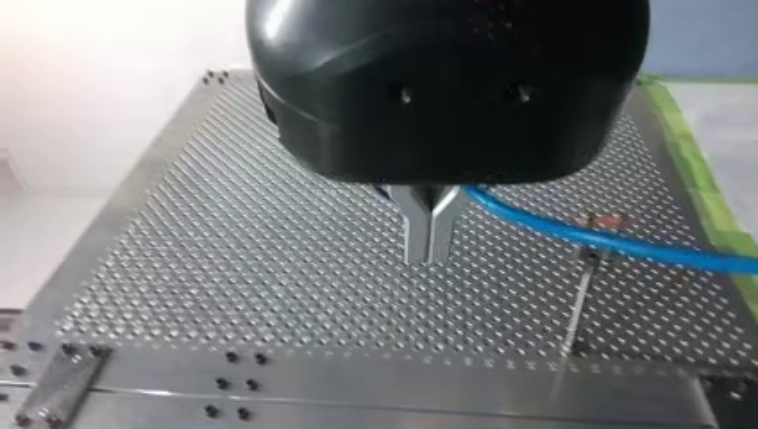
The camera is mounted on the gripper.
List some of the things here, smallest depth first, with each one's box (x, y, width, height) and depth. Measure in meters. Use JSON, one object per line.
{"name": "metal rod", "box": [561, 263, 38, 93], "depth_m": 0.469}
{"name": "metal bracket", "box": [14, 343, 97, 86], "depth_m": 0.536}

